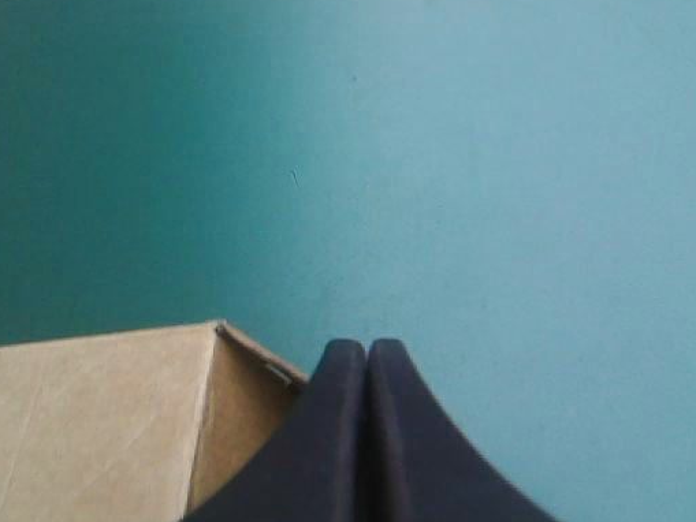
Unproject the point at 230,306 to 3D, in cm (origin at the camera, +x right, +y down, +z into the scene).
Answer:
(-7.6, 2.9, 44.3)

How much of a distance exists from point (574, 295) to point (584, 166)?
0.300 feet

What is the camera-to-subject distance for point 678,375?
0.379m

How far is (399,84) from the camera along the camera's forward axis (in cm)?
49.1

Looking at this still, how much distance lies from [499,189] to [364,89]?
13.0cm

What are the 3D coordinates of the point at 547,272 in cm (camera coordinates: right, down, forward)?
(12.2, 0.7, 41.4)

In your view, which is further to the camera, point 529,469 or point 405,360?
point 529,469

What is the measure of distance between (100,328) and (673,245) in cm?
36.6

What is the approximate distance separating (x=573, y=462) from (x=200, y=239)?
0.271m

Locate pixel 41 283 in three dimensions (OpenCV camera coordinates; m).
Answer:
(-0.211, 0.015, 0.475)

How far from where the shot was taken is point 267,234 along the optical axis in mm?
460

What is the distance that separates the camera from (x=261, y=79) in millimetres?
515

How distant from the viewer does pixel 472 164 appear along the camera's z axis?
17.86 inches

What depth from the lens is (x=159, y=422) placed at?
0.720ft

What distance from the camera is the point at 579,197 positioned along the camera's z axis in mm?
431

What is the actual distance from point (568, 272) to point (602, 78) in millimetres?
150

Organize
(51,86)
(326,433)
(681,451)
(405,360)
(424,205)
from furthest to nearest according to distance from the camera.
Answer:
(51,86)
(424,205)
(681,451)
(405,360)
(326,433)

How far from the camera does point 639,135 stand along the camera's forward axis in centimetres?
44.1

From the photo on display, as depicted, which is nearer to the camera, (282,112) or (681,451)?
(681,451)

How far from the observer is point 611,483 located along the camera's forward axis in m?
0.365

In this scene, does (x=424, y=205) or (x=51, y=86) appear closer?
(x=424, y=205)

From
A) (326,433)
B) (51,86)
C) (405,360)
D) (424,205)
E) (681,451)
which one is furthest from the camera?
(51,86)

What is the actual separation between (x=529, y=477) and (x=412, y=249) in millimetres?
149
